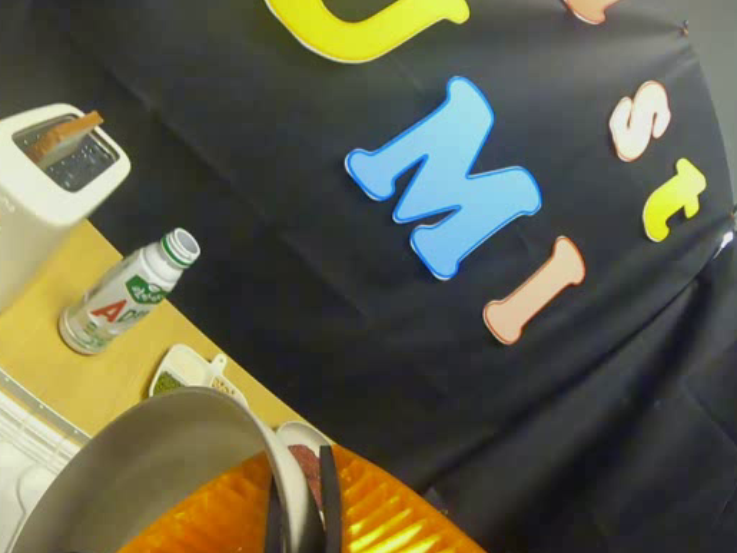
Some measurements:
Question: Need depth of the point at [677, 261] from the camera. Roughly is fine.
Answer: Approx. 110 centimetres

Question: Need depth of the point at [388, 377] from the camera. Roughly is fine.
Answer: Approx. 103 centimetres

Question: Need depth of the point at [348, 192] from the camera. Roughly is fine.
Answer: Approx. 82 centimetres

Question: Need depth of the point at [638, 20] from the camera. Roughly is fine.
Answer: Approx. 78 centimetres

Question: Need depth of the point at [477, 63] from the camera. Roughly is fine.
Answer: Approx. 76 centimetres

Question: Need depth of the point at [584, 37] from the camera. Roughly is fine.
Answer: Approx. 78 centimetres

